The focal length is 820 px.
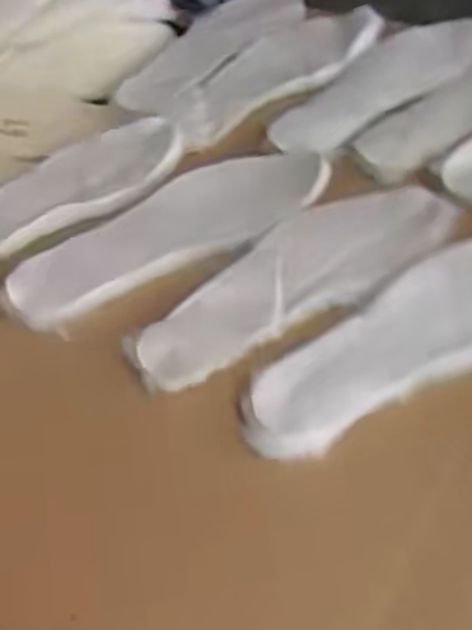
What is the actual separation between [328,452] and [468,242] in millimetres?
213

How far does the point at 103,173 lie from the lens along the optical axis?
2.422 ft

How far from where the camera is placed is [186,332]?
592 millimetres

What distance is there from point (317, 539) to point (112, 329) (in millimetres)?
221

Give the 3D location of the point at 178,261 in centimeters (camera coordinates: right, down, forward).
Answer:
(-4.5, -4.3, 65.2)

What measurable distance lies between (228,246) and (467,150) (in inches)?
9.05

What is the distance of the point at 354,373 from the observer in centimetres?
55.6

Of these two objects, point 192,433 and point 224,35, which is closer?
point 192,433

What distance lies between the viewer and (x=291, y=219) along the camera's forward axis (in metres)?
0.673

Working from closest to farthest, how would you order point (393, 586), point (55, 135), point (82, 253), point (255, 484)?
1. point (393, 586)
2. point (255, 484)
3. point (82, 253)
4. point (55, 135)

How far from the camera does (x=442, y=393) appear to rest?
0.540m

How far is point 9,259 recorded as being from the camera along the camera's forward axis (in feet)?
2.210

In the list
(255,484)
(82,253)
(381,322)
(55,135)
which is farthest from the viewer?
(55,135)

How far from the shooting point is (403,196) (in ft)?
2.214

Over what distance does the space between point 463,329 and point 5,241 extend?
1.242 feet

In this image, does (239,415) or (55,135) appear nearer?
(239,415)

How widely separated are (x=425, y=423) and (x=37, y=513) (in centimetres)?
24.9

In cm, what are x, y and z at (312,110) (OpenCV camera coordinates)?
(7.4, -19.9, 78.4)

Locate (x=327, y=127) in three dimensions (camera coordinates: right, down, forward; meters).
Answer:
(0.086, -0.176, 0.758)

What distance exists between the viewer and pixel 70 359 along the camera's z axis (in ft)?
1.960

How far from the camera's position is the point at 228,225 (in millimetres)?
658

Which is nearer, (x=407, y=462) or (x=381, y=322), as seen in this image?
(x=407, y=462)

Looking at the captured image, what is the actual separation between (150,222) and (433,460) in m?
0.305
